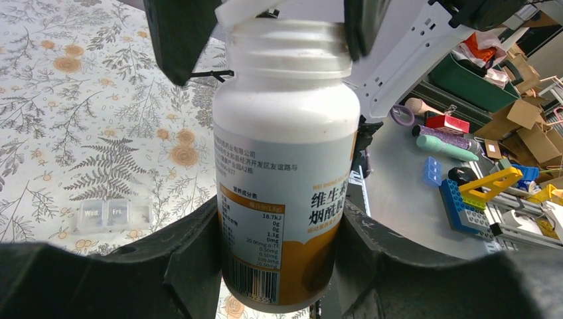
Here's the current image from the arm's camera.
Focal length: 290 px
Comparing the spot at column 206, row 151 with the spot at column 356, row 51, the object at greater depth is the spot at column 206, row 151.
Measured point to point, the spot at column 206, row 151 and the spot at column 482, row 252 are 26 inches apart.
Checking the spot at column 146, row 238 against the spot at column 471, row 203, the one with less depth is the spot at column 146, row 238.
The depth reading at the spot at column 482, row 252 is 26 inches.
